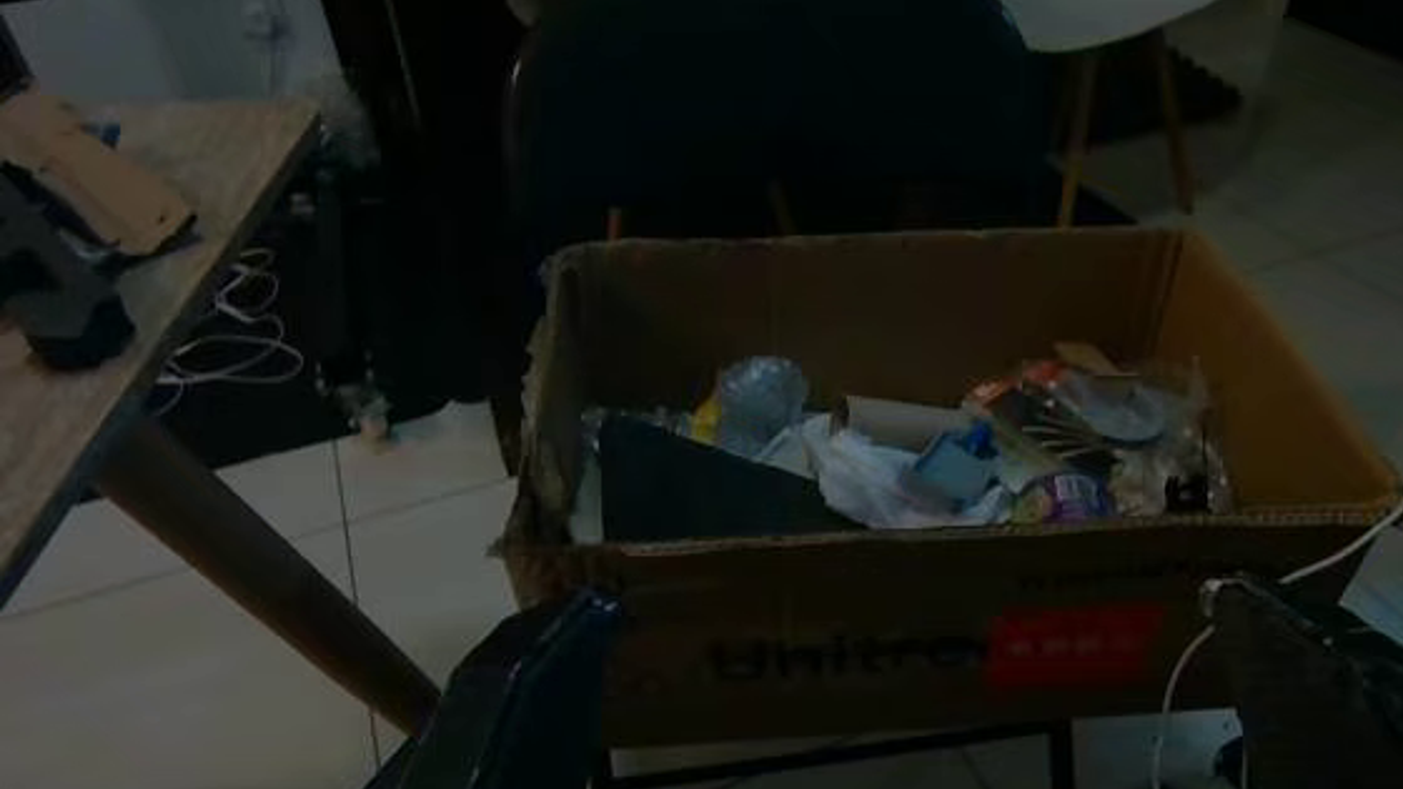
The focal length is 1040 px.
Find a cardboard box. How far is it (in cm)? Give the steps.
Location: (998, 624)
Opposite edges: (520, 496), (1394, 473)
Apparent size = √((1394 - 520)² + (496 - 473)²) = 874 px
Actual size ≈ 46.4 cm
Depth = focal length · actual size / apparent size = 1040 · 46.4 / 874 = 55.2 cm
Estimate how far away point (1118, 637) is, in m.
0.56
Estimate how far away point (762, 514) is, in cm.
64.4
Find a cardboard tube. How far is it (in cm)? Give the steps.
Location: (898, 424)
Opposite edges: (837, 416), (944, 431)
Apparent size = √((944 - 837)² + (431 - 416)²) = 108 px
Actual size ≈ 7.6 cm
Depth = focal length · actual size / apparent size = 1040 · 7.6 / 108 = 73.2 cm
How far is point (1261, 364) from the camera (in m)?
0.67
